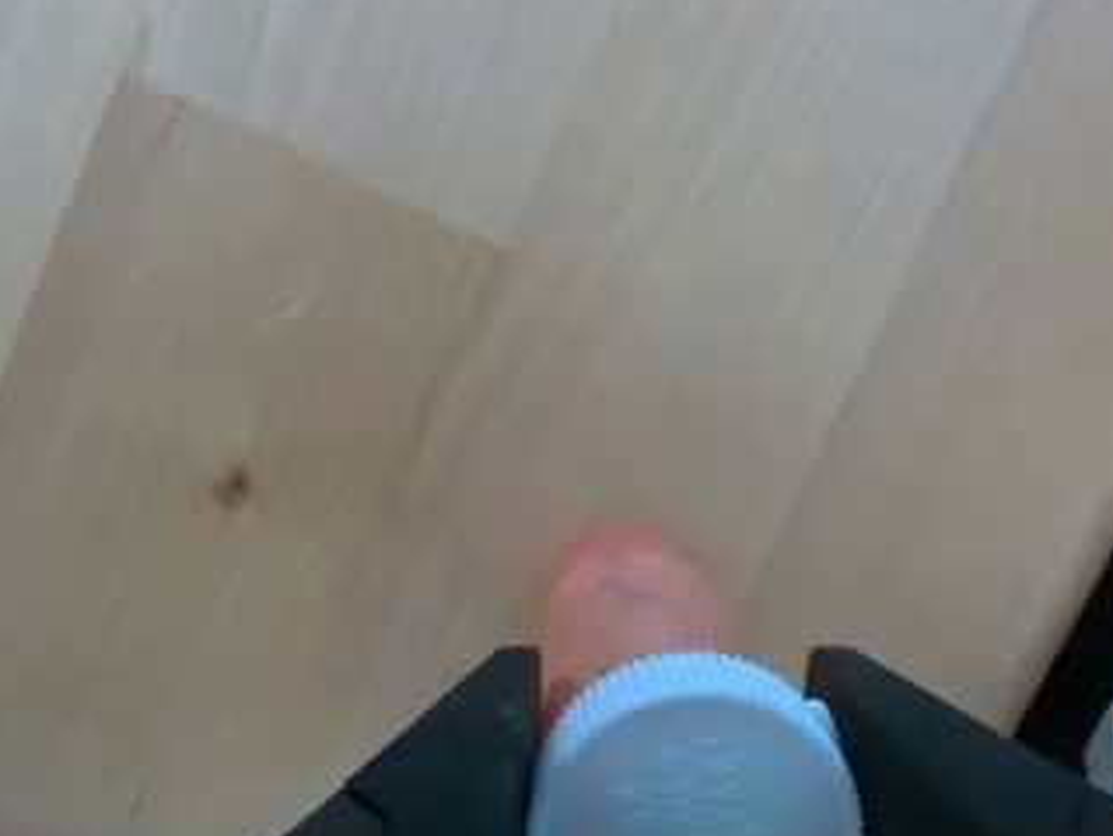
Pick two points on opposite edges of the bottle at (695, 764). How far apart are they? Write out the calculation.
Physical size ≈ 2.1 cm
Edges: (544, 756), (844, 772)
Size in pixels = √((844 − 544)² + (772 − 756)²) = 300 px
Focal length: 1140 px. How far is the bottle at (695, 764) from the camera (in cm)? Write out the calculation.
Depth = focal length × physical size / size in pixels = 1140 × 2.1 / 300 = 8.0 cm
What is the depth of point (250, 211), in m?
0.116
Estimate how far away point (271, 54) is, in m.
0.113
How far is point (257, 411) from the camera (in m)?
0.122
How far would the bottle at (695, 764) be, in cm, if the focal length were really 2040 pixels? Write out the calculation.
Depth = focal length × physical size / size in pixels = 2040 × 2.1 / 300 = 14.3 cm
